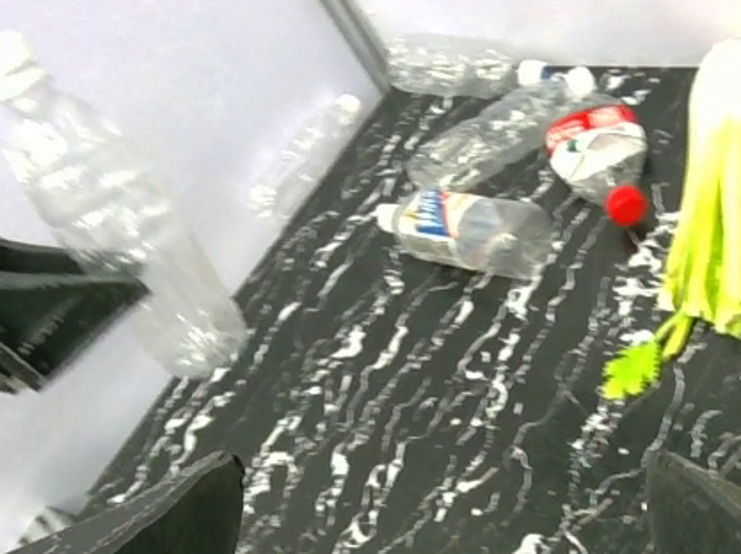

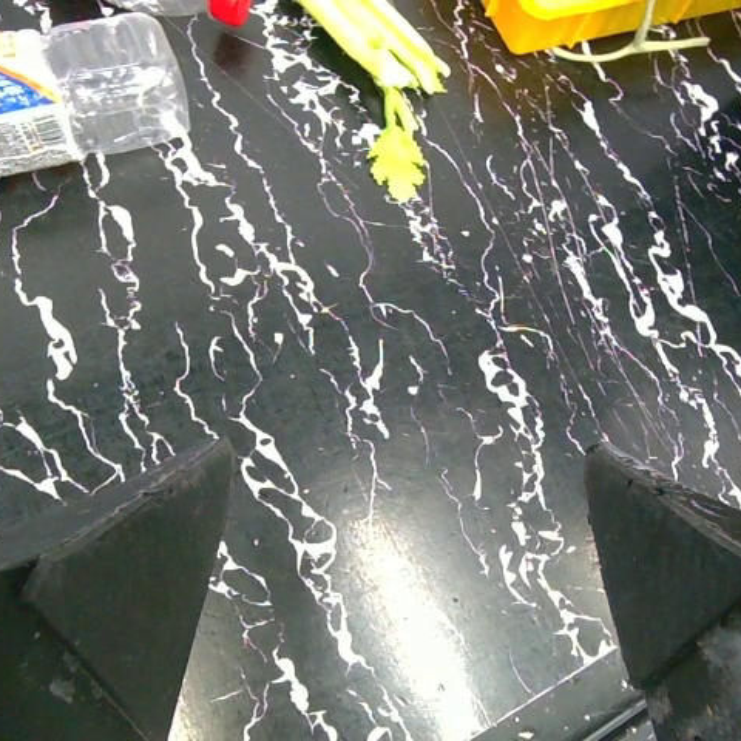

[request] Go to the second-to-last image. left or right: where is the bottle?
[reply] left
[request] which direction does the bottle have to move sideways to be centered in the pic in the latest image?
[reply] right
